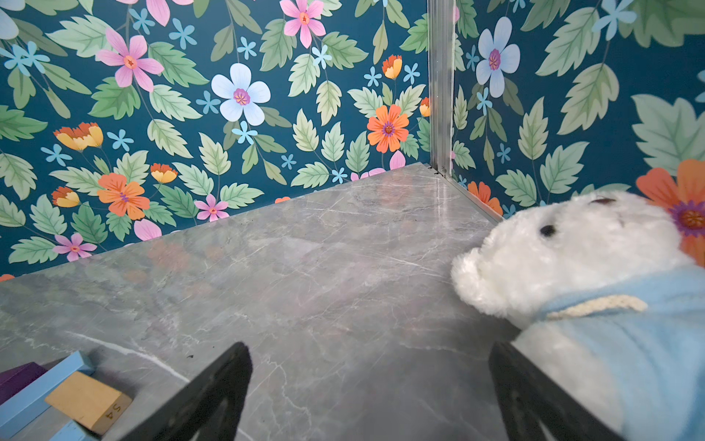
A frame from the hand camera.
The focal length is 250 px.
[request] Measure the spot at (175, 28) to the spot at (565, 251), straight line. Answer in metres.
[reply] Straight line: 0.520 metres.
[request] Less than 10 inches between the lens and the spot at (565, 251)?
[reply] yep
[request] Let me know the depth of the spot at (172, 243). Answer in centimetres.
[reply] The camera is 43.7 centimetres from the spot at (172, 243).
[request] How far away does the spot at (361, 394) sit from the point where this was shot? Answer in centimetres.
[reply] I'd estimate 19.5 centimetres.
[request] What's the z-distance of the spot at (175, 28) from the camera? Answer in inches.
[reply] Estimated at 14.0 inches.
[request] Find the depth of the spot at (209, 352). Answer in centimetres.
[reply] Roughly 24.7 centimetres.
